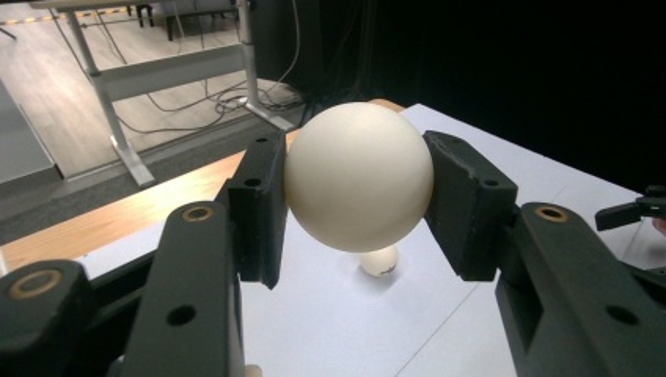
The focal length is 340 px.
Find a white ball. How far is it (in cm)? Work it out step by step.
Pixel: (358, 173)
Edge pixels: (358, 102), (358, 250)
Size in the image = 250 − 102 = 148 px
Real size ≈ 4.5 cm
Depth = focal length × real size ÷ size in the image = 340 × 4.5 ÷ 148 = 10.3 cm
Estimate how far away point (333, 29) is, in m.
1.72
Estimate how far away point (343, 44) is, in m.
1.71
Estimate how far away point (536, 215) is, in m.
0.07
